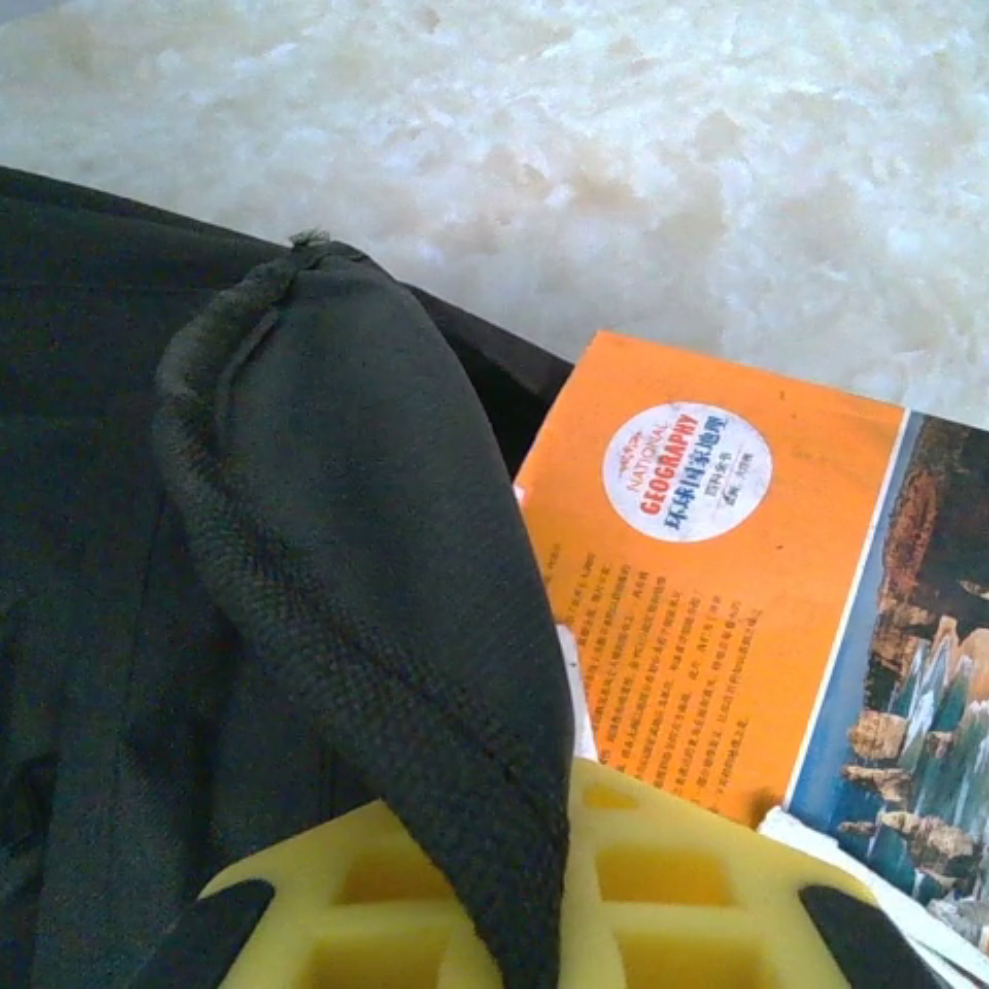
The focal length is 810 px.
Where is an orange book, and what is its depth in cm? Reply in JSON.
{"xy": [829, 596], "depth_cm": 21.6}
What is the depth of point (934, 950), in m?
0.197
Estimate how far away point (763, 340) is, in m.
0.444
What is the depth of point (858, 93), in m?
0.488
